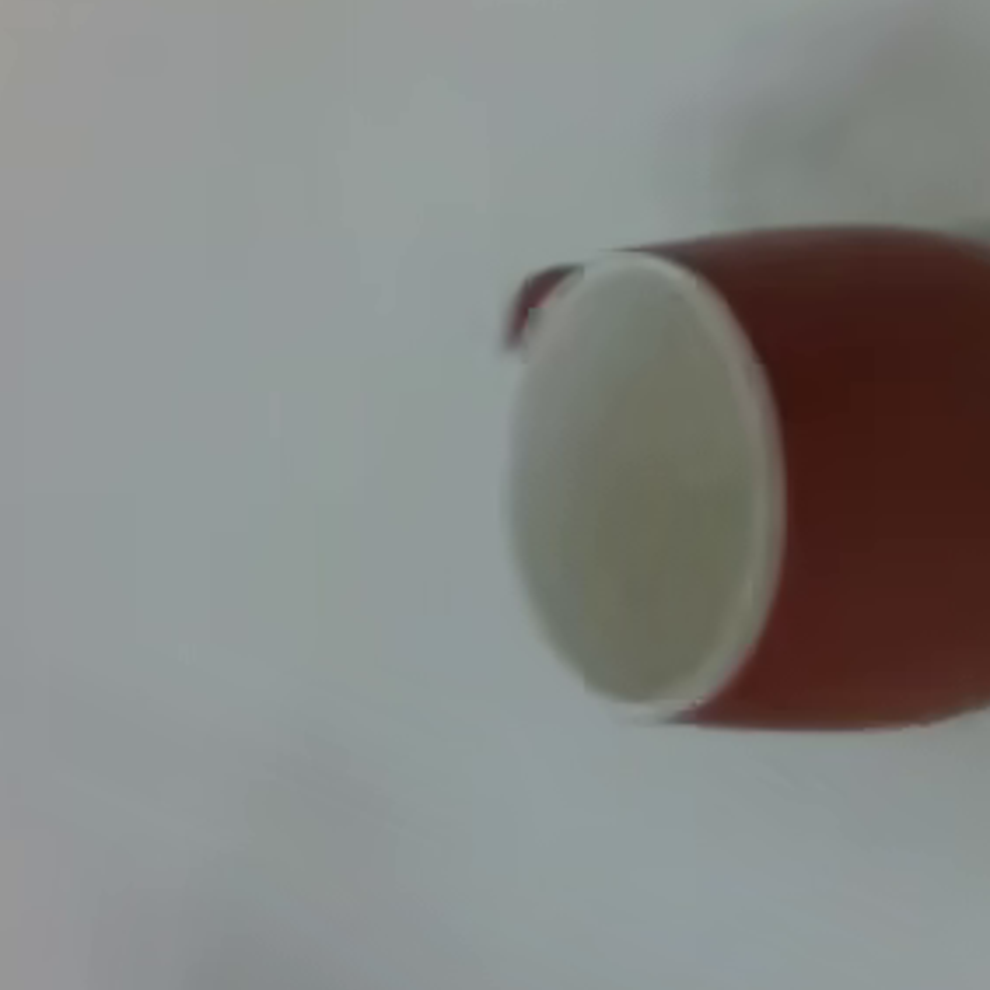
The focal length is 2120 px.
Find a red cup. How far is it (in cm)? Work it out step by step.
Position in the image: (869, 467)
Opposite edges: (818, 229), (818, 729)
Span in the image = 729 − 229 = 500 px
Physical span ≈ 8.8 cm
Distance = focal length × physical span / span in the image = 2120 × 8.8 / 500 = 37.3 cm
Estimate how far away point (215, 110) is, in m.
0.658
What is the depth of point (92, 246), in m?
0.731
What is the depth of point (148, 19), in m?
0.690
